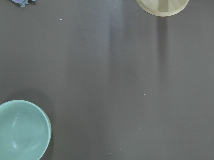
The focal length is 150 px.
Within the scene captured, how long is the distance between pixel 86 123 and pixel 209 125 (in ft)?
0.94

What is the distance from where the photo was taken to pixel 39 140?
34.7 centimetres

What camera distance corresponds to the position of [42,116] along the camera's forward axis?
1.110 ft

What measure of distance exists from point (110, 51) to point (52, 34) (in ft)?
0.51

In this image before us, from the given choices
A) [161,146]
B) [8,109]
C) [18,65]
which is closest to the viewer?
[8,109]

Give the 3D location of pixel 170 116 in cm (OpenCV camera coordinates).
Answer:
(14.8, 8.7, 36.3)

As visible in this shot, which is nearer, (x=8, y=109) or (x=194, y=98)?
(x=8, y=109)

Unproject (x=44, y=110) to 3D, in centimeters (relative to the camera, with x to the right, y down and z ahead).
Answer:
(-14.8, 7.3, 36.5)

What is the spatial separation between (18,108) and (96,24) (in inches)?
10.74

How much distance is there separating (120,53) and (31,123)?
0.27m

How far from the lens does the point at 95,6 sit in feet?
1.33

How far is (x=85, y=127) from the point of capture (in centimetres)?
35.9

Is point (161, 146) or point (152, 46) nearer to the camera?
point (161, 146)

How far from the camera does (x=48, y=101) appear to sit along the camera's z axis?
368 mm

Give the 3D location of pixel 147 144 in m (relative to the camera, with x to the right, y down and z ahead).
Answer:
(0.090, 0.148, 0.353)

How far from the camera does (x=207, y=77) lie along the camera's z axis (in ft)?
1.24

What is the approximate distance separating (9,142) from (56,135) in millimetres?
99

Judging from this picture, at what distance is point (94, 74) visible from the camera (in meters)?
0.38

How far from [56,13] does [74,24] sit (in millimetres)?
57

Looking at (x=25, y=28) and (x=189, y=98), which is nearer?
(x=189, y=98)

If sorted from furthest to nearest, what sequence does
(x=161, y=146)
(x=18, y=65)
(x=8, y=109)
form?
1. (x=18, y=65)
2. (x=161, y=146)
3. (x=8, y=109)

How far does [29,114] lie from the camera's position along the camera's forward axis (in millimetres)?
352

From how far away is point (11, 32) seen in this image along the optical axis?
39.4 centimetres
